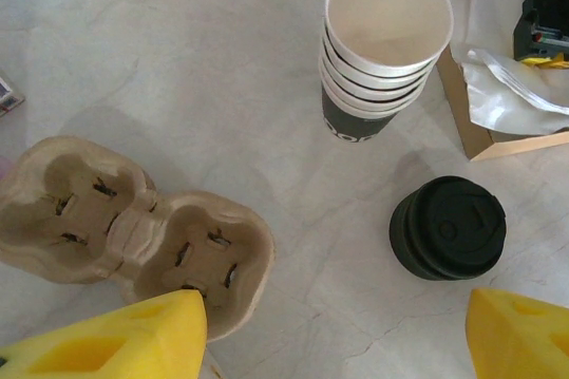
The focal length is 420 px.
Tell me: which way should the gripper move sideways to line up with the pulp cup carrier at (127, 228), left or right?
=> left
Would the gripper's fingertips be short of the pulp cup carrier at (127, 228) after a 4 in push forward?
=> yes
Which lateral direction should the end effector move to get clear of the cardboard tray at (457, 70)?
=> left
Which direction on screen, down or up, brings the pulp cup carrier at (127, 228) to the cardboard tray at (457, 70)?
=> up
